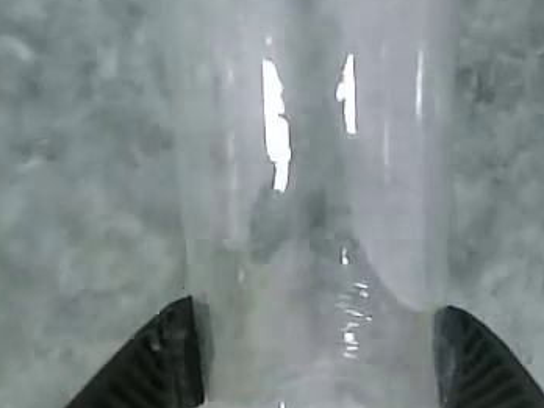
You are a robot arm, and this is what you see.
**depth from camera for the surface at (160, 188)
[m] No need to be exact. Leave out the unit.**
0.14

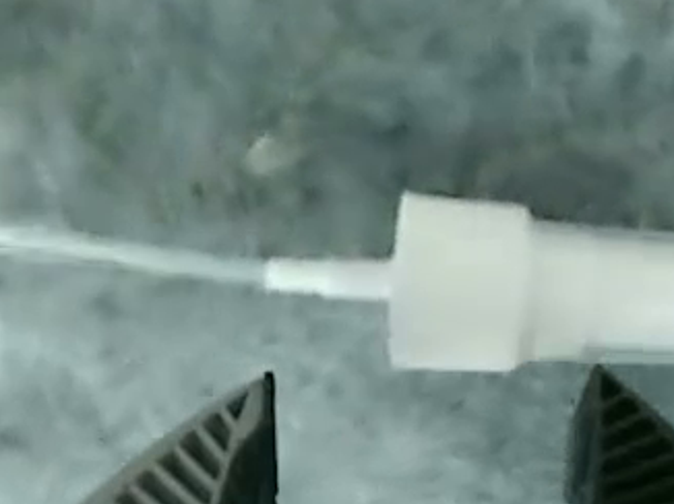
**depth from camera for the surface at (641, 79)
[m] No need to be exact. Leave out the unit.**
0.13

